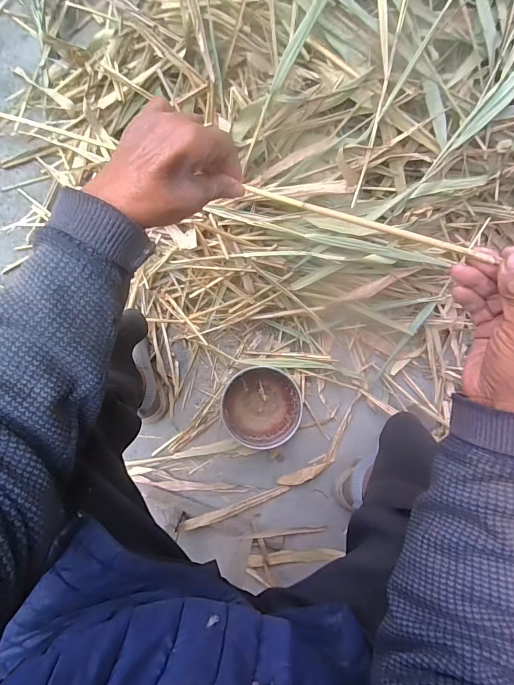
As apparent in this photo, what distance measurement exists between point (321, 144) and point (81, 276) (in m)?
0.54

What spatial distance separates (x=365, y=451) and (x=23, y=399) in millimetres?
711

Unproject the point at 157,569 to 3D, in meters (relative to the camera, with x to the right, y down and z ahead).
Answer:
(-0.097, 0.222, 0.372)

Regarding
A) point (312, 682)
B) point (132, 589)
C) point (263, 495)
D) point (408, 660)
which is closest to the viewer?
point (312, 682)

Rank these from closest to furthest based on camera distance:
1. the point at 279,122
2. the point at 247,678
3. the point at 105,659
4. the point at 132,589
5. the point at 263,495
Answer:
the point at 105,659 → the point at 247,678 → the point at 132,589 → the point at 279,122 → the point at 263,495

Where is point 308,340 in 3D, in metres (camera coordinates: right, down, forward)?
(0.113, -0.003, 0.827)

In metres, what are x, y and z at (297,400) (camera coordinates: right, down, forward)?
(0.084, 0.120, 0.793)

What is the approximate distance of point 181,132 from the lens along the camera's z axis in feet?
0.93

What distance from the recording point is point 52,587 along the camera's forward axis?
0.35m

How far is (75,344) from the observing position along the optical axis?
276 millimetres

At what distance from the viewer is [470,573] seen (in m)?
0.29

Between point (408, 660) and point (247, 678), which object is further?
point (408, 660)

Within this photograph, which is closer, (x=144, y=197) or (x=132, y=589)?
(x=144, y=197)

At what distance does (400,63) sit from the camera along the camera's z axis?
1.959ft

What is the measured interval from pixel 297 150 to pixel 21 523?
68.3 cm

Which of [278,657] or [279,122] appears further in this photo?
[279,122]

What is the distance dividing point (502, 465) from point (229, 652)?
22.5 cm

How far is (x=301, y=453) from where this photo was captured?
83.0 cm

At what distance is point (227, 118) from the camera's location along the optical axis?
681mm

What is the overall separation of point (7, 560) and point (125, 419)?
0.686 feet

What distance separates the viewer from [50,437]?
284 millimetres

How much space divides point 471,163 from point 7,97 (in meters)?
0.96

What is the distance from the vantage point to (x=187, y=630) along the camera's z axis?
24.3 cm
